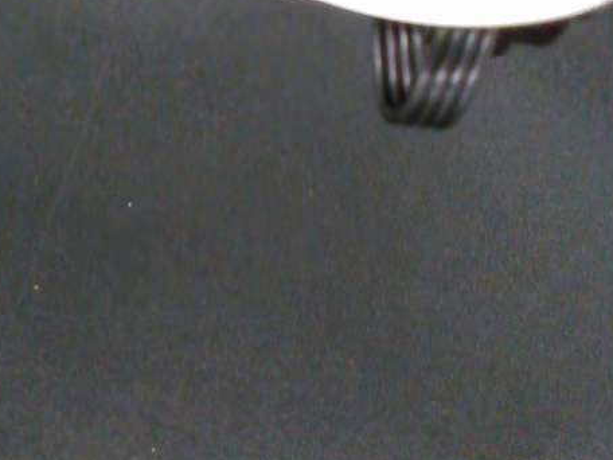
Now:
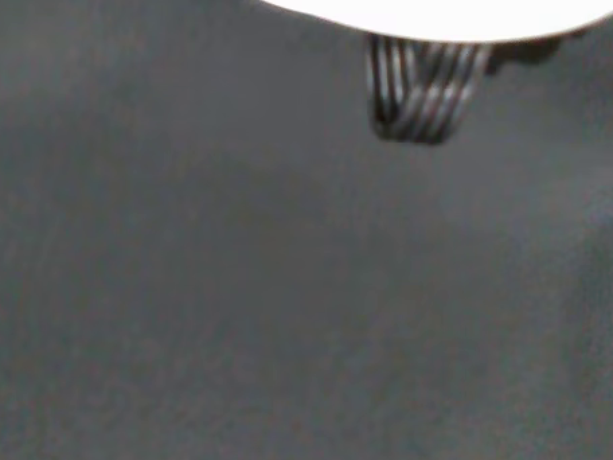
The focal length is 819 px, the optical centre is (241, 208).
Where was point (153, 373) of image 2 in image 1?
[312, 293]
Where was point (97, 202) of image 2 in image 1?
[254, 106]
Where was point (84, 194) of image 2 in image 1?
[240, 97]
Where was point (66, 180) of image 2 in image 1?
[222, 81]
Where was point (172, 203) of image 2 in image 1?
[335, 112]
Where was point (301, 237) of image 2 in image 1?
[478, 155]
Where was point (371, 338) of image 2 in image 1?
[554, 270]
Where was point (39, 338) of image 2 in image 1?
[190, 248]
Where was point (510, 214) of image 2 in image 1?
out of view
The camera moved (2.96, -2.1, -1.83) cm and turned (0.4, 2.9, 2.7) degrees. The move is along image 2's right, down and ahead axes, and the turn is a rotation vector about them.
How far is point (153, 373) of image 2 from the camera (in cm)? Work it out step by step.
Match in image 1: (312, 293)
Lens distortion: small
With the camera's turn undone = (312, 293) rotated by (-0.4, -2.9, -2.7) degrees = (274, 296)
Parallax in x = 274 − 153 = 121 px
Pixels from centre = 274 − 241 = 33 px
Depth = (focal length × move right − pixels from centre × move ahead) / parallax = (819 × 2.96 − 33 × (-1.83)) / 121 = (2424.24 − (-60.39)) / 121 = 2484.63 / 121 = 20.5 cm
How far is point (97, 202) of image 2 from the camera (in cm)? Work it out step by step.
Match in image 1: (254, 106)
Lens distortion: small
With the camera's turn undone = (254, 106) rotated by (-0.4, -2.9, -2.7) degrees = (208, 112)
Parallax in x = 208 − 97 = 111 px
Pixels from centre = 208 − 241 = -33 px
Depth = (focal length × move right − pixels from centre × move ahead) / parallax = (819 × 2.96 − (-33) × (-1.83)) / 111 = (2424.24 − 60.39) / 111 = 2363.85 / 111 = 21.3 cm
